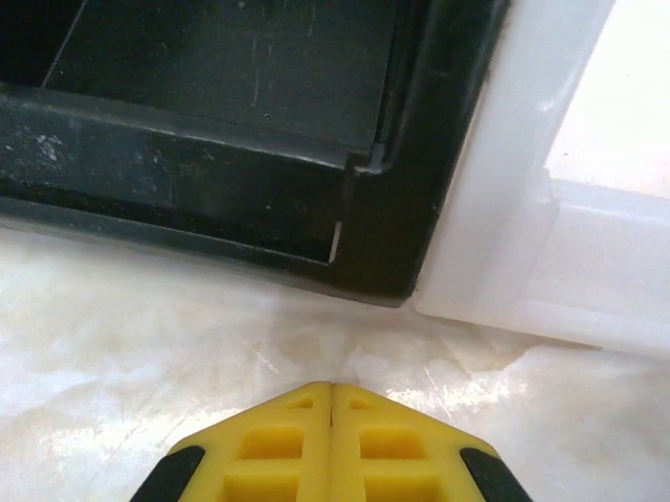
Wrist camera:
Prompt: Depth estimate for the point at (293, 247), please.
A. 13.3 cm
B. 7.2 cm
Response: B

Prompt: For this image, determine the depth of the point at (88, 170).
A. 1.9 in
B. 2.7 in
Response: B

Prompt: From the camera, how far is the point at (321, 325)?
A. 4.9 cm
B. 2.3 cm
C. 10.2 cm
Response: C

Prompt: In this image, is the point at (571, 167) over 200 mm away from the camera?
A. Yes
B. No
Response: B

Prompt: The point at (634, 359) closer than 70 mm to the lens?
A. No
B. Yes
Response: A

